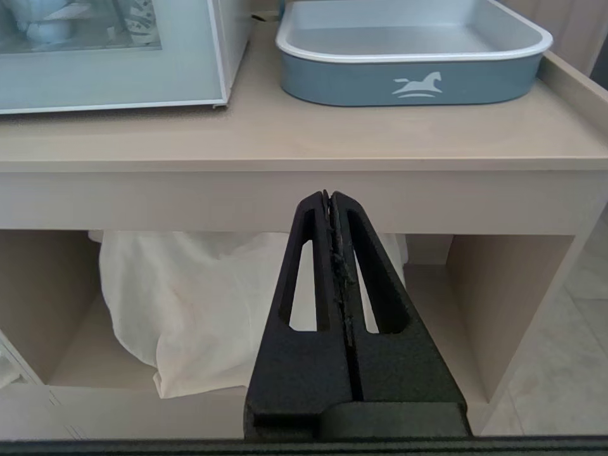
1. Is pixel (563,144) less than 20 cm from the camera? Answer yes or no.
No.
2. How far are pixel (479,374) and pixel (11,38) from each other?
Approx. 86.8 cm.
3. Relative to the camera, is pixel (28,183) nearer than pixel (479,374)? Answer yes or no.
Yes.
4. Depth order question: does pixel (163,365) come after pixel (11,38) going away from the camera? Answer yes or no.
Yes.
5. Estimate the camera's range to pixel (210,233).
Approx. 62.7 cm.
